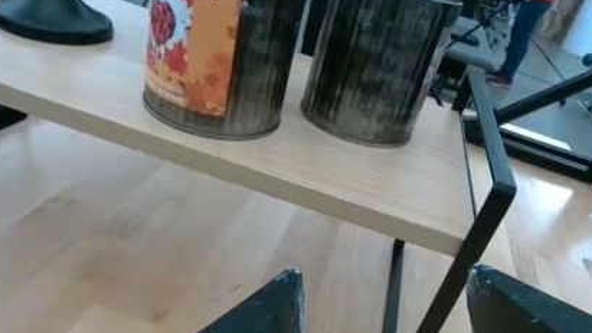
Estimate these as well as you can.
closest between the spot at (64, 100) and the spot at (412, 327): spot at (64, 100)
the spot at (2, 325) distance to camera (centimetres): 29
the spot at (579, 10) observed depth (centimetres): 463
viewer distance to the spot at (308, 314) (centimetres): 35
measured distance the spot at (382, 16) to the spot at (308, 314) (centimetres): 22
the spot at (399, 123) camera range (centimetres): 28
